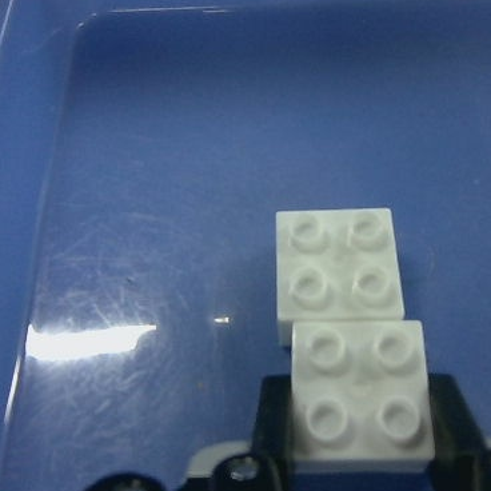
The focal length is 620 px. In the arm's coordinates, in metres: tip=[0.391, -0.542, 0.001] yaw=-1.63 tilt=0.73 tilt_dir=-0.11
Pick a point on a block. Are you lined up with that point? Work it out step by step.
Block: at (360, 411)
Where the gripper would land if lowered vertically: (359, 418)
Error right in the picture ≈ -0.002 m
Error up in the picture ≈ -0.005 m
Picture right, in the arm's axes = (cos(yaw), sin(yaw)) = (cos(-1.63), sin(-1.63)) = (-0.059, -0.998)
Picture up, in the arm's axes = (-sin(yaw), cos(yaw)) = (0.998, -0.059)
Move = error right * picture right + error up * picture up = -0.002 * (-0.059, -0.998) + (-0.005) * (0.998, -0.059) = (-0.005, 0.002) m
Target = tip + move = (0.391, -0.542) + (-0.005, 0.002) = (0.386, -0.540) m
Distance to move = sqrt((-0.005)^2 + 0.002^2) = 0.005 m
Lined up (within 0.02 m)? 0.005 < 0.02, so yes
